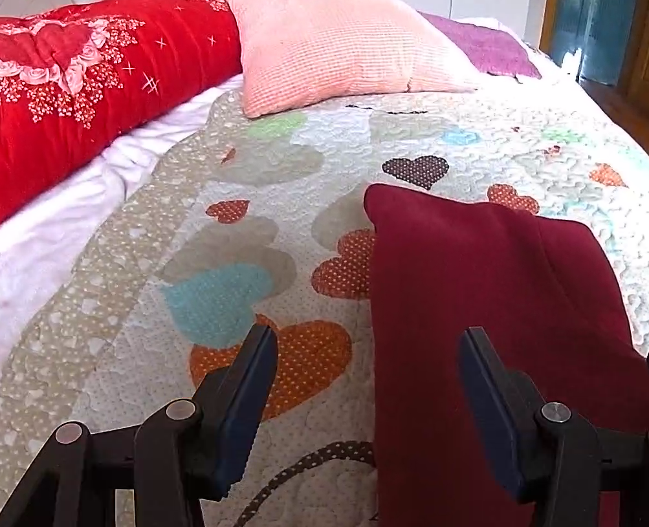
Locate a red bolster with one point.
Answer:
(15,129)

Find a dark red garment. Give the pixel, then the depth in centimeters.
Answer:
(435, 302), 22.4 centimeters

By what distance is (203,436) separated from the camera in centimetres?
7.7

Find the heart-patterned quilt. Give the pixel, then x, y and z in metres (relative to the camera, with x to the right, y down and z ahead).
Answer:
(255,219), at (-0.069, -0.043, 0.393)

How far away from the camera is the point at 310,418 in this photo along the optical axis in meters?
0.233

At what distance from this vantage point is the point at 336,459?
0.697ft

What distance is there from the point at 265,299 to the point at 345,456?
0.143 meters

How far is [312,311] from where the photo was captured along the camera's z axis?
30.1 centimetres

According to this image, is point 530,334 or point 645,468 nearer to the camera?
point 645,468

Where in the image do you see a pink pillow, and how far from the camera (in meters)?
(332, 51), 0.536 meters

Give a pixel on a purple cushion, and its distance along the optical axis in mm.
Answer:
(481, 44), 790 mm

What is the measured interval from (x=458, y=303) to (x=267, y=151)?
34.5 centimetres

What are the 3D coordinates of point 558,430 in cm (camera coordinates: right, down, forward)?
(4.7, 3.5, 6.6)

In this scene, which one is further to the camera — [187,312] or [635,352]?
[187,312]

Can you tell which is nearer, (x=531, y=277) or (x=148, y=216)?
(x=531, y=277)

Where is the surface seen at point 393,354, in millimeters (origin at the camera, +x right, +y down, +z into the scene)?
(36, 49, 210)

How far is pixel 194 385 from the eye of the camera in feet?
0.838

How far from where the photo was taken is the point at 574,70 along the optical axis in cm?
249.8

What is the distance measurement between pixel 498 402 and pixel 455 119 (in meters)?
0.544

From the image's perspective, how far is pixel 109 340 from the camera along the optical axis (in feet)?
0.917

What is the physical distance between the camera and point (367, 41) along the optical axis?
1.786ft

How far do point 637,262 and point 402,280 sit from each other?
0.277m
